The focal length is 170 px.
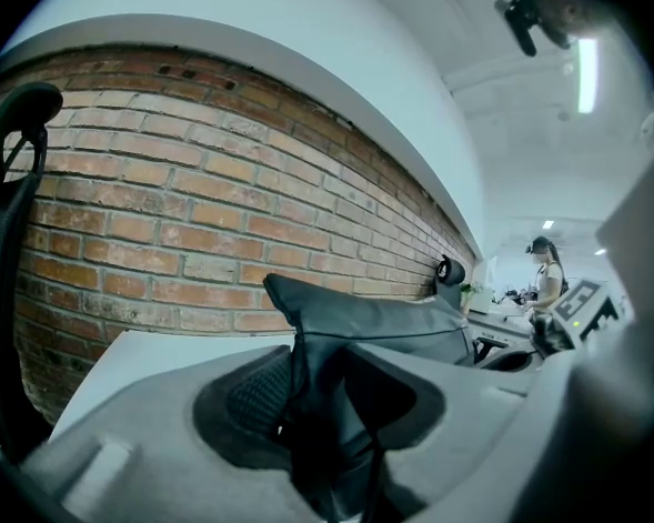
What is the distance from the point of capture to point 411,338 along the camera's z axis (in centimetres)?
12.6

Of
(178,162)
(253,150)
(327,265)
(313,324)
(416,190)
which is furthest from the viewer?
(416,190)

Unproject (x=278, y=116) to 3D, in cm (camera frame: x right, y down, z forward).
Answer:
(-12.6, -39.1, 35.5)

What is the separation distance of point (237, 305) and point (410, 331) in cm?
36.0

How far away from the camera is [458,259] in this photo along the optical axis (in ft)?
4.46

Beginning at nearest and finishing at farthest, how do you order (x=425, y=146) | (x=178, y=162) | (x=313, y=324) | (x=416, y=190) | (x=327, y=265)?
(x=313, y=324)
(x=178, y=162)
(x=327, y=265)
(x=425, y=146)
(x=416, y=190)

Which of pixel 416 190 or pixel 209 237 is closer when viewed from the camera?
pixel 209 237

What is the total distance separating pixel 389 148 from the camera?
53.7 cm

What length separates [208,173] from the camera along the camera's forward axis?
0.943 feet

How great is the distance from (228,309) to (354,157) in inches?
23.35

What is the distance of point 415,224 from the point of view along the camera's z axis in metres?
0.79

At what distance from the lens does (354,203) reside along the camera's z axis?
1.752 ft

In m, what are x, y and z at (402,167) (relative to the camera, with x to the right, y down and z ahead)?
(0.350, -0.435, 0.683)

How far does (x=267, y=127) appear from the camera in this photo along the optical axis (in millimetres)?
345

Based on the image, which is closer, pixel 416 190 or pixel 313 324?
pixel 313 324

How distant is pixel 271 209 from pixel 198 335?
345 mm

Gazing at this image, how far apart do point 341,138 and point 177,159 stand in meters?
0.47

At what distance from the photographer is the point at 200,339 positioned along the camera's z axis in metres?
0.30

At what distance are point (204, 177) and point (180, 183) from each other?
0.05 metres

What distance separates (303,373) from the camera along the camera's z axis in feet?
0.28

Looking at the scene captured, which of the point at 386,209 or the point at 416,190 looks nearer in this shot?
the point at 386,209

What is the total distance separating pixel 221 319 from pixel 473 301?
5.650 ft

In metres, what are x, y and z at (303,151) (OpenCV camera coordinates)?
(-0.061, -0.303, 0.411)
